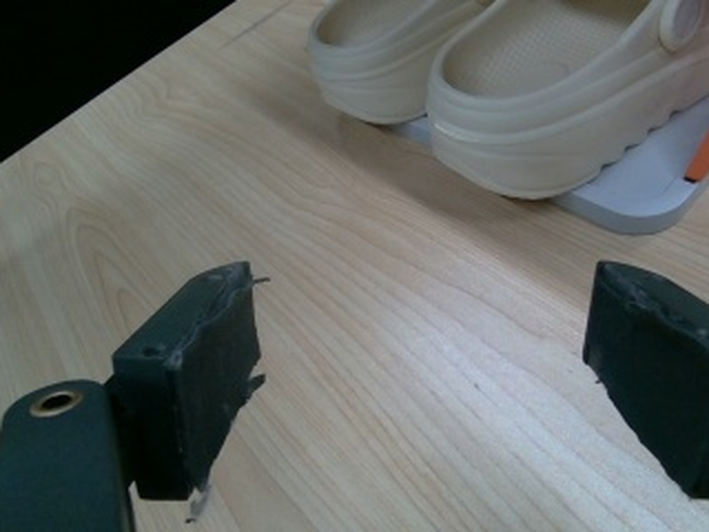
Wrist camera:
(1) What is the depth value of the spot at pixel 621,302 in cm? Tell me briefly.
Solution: It's roughly 8.5 cm from the lens.
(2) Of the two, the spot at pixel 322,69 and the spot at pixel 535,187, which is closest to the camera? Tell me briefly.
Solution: The nearer one is the spot at pixel 535,187.
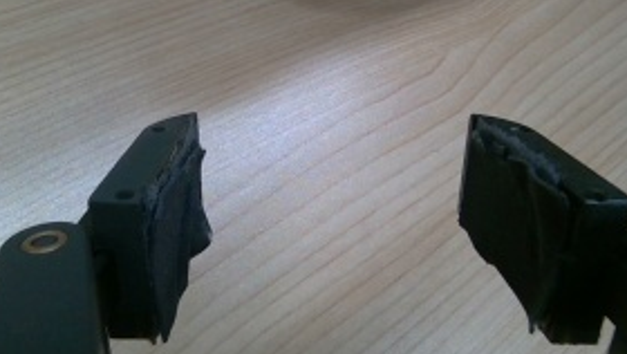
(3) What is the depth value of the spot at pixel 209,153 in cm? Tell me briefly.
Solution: It's roughly 15.4 cm from the lens.
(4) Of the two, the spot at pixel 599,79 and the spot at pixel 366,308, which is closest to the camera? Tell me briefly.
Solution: The nearer one is the spot at pixel 366,308.
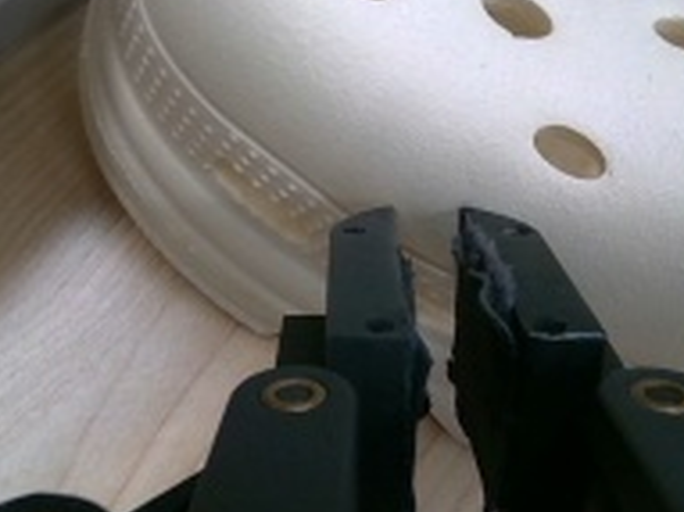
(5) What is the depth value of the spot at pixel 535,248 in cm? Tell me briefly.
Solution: It's roughly 8.9 cm from the lens.
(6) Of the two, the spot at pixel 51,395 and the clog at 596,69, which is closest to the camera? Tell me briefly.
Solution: The nearer one is the clog at 596,69.
